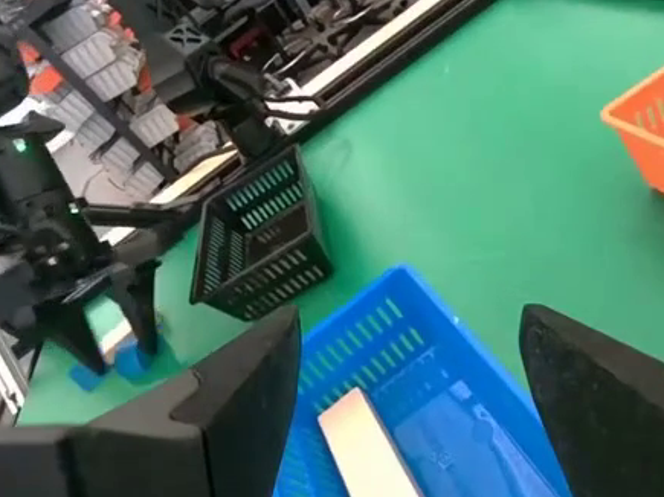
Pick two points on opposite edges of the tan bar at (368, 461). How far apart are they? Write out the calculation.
Real span ≈ 3.1 cm
Endpoints: (340, 476), (397, 446)
Span in pixels = √((397 − 340)² + (476 − 446)²) = 64 px
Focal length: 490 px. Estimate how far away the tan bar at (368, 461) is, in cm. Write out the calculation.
Depth = focal length × real span / span in pixels = 490 × 3.1 / 64 = 23.7 cm
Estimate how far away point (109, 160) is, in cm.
231.9
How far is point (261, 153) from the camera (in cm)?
56.3
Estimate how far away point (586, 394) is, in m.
0.079
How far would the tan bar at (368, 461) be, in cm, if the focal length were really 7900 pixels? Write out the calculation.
Depth = focal length × real span / span in pixels = 7900 × 3.1 / 64 = 382.7 cm
